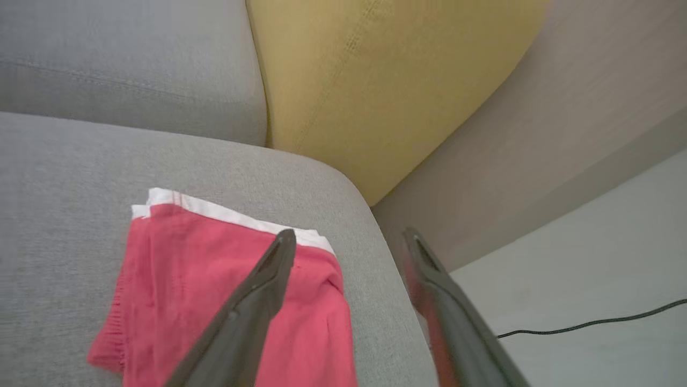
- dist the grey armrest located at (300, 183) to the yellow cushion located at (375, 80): 18 cm
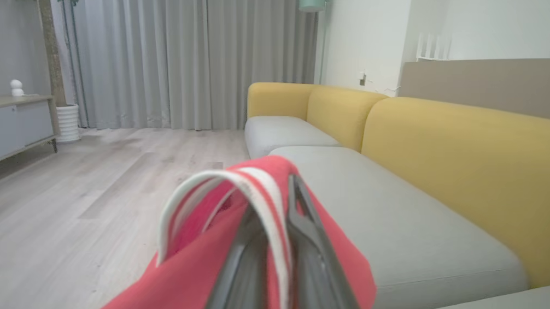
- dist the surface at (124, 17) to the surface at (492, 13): 352 cm
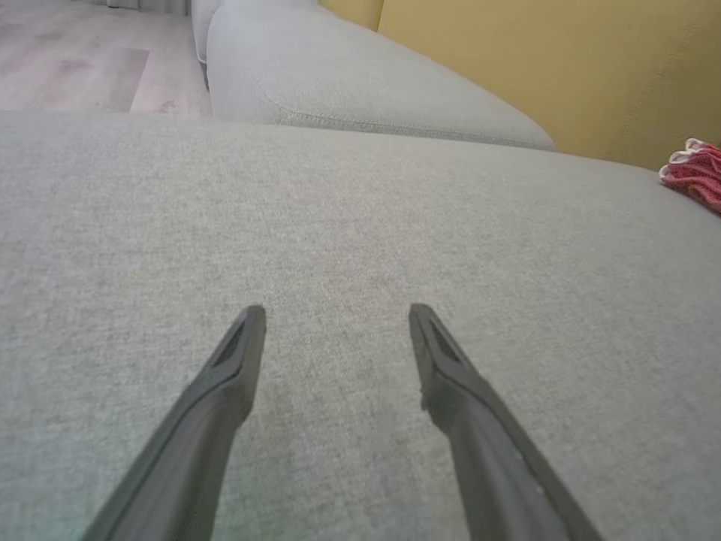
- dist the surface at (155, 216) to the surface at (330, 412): 12 cm
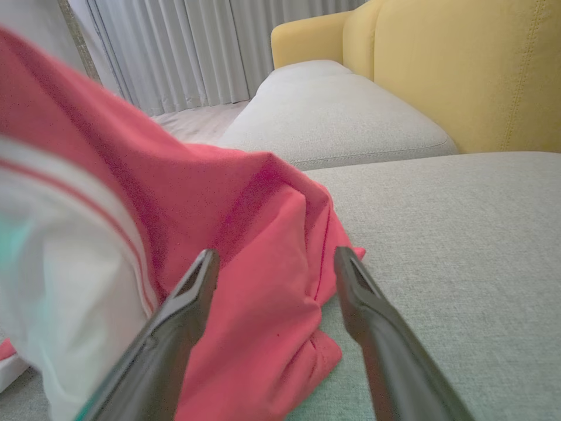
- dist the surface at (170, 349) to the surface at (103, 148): 10 cm
